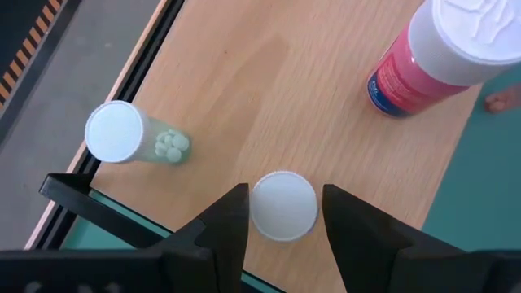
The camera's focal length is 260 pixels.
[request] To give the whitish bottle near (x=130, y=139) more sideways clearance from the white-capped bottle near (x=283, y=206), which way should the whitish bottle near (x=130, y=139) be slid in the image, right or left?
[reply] left
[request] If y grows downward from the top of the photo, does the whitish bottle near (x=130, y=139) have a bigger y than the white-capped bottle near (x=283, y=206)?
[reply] no
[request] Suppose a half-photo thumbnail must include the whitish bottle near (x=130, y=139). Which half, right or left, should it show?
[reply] left
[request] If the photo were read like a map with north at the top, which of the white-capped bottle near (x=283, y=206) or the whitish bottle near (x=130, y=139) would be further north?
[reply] the whitish bottle
